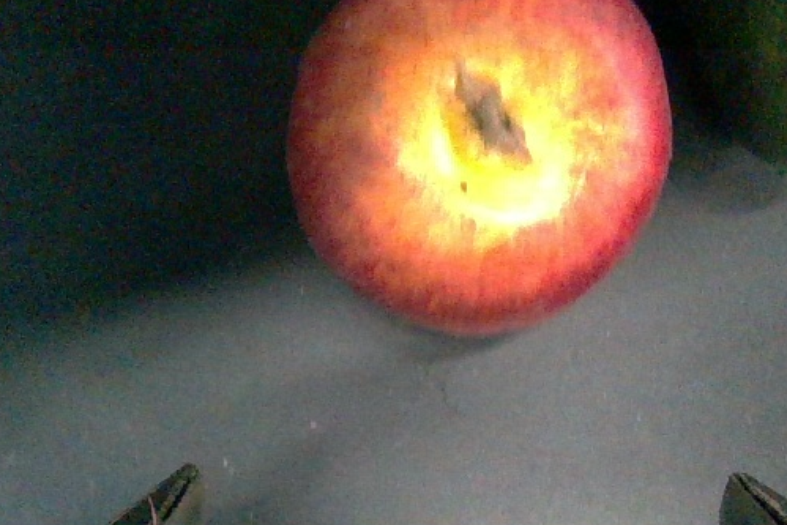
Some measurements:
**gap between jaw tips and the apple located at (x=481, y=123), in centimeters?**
about 5.9 cm

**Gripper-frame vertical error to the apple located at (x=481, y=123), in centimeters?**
up 5.1 cm

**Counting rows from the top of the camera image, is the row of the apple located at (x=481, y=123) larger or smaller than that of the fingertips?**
smaller

